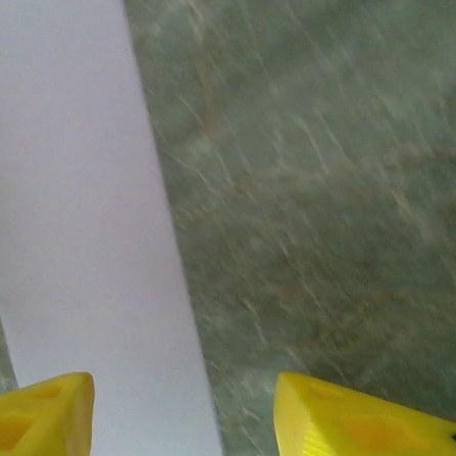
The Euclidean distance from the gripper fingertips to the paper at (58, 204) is 0.080 m.
